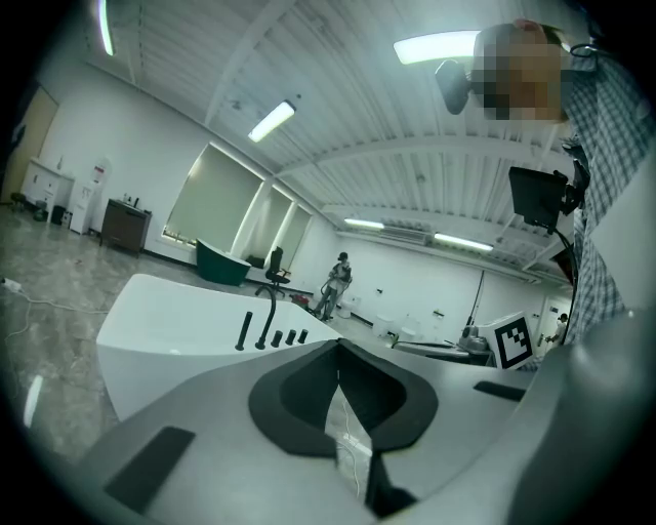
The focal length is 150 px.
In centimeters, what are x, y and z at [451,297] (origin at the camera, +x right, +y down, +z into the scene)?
(343.5, 104.2, 365.0)

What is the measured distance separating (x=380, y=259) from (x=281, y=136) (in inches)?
178.52

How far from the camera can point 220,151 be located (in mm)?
2814

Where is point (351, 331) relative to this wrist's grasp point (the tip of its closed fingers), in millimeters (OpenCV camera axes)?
(530, 1751, 3605)

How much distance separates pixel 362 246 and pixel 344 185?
268.3 centimetres

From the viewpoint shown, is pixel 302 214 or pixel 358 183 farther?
pixel 302 214

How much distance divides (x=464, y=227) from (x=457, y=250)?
1.75 meters

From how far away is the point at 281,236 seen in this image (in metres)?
4.68

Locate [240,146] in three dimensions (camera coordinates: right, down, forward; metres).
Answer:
(-2.098, -2.700, 2.822)

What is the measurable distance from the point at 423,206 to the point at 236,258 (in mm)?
4548

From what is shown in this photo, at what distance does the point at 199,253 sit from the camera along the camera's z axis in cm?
264.9

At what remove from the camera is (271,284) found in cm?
455.0

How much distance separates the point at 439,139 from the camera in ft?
4.48

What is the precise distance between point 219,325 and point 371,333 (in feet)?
12.68

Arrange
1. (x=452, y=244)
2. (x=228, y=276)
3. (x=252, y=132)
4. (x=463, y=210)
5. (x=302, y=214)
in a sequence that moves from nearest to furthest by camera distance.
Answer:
(x=252, y=132)
(x=463, y=210)
(x=228, y=276)
(x=452, y=244)
(x=302, y=214)

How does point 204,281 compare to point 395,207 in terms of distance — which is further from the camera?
point 395,207

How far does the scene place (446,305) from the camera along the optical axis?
3.69m

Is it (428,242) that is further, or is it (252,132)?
(428,242)

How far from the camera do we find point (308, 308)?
10.501 feet

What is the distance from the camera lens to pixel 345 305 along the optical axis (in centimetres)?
475.0

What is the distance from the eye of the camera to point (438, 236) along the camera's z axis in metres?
3.06

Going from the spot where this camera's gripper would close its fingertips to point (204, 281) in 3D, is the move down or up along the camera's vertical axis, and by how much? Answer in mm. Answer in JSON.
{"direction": "down", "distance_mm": 370}

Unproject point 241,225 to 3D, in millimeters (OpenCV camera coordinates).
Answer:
(-2412, -984, 3819)

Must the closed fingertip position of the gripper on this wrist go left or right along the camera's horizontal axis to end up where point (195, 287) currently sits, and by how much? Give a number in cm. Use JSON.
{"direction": "left", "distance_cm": 109.9}

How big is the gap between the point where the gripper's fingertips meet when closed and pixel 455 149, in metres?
2.33

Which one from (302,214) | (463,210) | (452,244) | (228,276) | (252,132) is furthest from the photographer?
(302,214)

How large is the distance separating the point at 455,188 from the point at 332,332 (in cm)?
291.6
